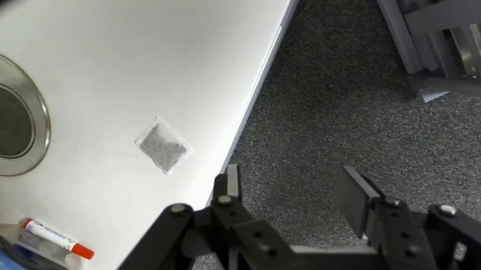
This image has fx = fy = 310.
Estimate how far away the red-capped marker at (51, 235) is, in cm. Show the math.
Actual span ≈ 13.6 cm
Edge pixels: (24, 222), (93, 255)
Span in the image = √((93 − 24)² + (255 − 222)²) = 76 px
Depth = focal length × actual span ÷ span in the image = 310 × 13.6 ÷ 76 = 55.5 cm
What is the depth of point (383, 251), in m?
0.098
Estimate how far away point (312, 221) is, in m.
1.545
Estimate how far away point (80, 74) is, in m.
0.481
